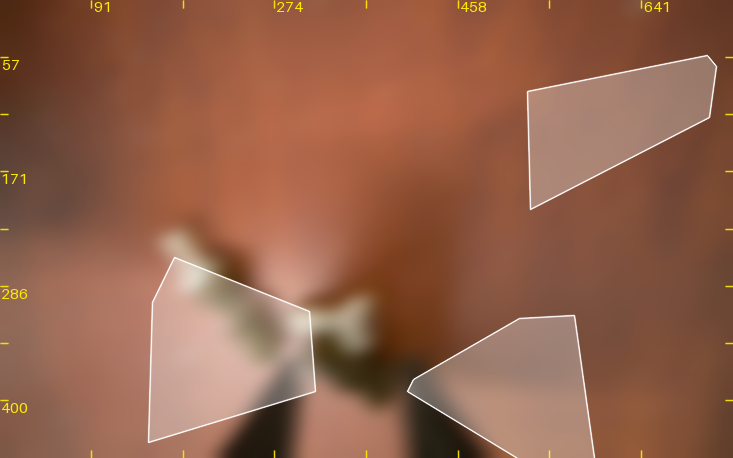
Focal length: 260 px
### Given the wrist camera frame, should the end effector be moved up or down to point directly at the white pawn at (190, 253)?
Up.

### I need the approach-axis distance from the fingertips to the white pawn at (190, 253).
1.1 inches along the approach axis.

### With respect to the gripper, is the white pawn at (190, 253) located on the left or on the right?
Looks like left.

